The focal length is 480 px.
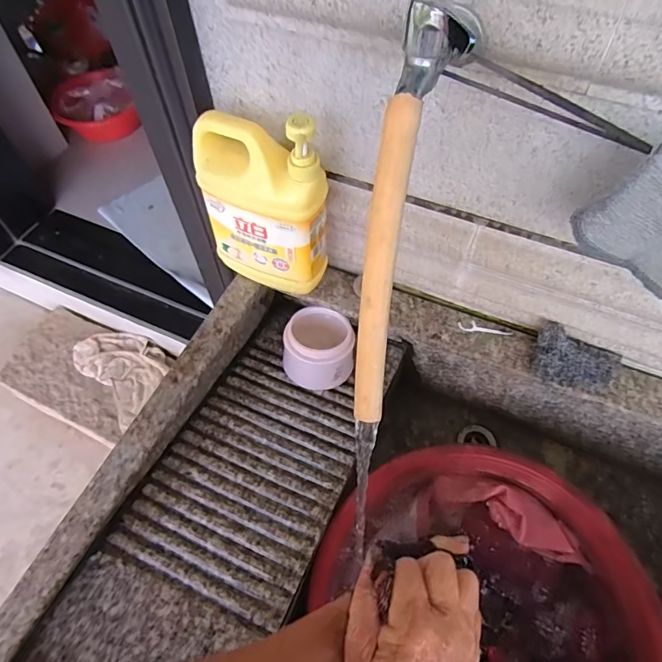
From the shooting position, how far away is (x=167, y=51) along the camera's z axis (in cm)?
48.4

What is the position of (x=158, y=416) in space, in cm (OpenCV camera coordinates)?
(-20.0, 9.9, 55.1)

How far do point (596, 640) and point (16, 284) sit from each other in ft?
5.259

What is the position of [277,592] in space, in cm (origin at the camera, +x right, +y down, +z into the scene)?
(-5.7, 27.5, 50.0)

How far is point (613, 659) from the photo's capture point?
50.8cm

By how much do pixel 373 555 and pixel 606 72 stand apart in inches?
14.74

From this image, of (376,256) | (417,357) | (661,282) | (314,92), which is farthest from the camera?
(417,357)

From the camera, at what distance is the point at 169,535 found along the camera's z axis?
0.532m

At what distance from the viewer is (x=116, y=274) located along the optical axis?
137.5 centimetres

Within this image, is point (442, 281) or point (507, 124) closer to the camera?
point (507, 124)

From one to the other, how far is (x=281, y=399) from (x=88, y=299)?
3.196 ft

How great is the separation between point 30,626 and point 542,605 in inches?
20.95

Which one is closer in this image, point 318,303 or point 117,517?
point 117,517

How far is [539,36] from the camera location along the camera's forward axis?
335mm

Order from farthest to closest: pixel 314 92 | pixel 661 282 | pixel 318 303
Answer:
pixel 318 303 → pixel 314 92 → pixel 661 282

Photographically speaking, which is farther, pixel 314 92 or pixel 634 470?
pixel 634 470

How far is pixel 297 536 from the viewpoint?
537mm

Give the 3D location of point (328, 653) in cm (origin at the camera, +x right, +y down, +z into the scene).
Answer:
(-0.2, 21.7, 32.1)

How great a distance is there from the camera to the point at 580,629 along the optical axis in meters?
0.527

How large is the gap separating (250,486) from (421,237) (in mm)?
357

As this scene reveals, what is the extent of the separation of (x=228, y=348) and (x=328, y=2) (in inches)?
16.94

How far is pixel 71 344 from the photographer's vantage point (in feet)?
4.502

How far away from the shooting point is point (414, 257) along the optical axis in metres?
0.584
